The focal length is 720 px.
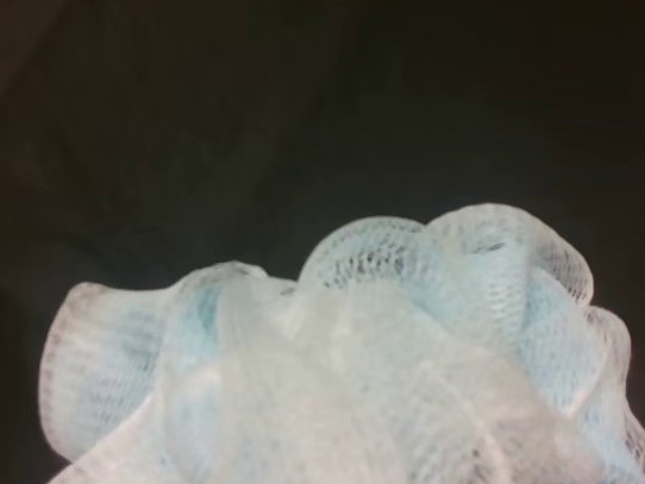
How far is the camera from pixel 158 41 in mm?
236

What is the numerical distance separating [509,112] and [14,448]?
186 mm

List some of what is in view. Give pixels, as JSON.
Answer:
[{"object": "pouf", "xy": [348, 371]}]

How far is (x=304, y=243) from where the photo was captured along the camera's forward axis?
9.05 inches

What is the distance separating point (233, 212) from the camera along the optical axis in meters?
0.23

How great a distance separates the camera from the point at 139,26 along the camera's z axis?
236mm

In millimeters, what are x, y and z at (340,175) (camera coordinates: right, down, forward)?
(6, -22, 234)

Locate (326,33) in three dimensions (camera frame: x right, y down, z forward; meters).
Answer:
(0.001, -0.069, 0.240)

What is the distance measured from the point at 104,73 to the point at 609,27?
0.17 meters

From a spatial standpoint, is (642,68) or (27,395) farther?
(642,68)

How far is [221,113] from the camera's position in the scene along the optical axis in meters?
0.23

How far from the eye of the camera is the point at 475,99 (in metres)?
0.24

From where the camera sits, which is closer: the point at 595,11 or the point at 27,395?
the point at 27,395

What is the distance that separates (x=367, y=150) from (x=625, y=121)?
0.09 metres

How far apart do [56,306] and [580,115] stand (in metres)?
0.18

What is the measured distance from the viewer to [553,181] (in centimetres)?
24.0

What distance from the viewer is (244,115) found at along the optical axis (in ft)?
0.77
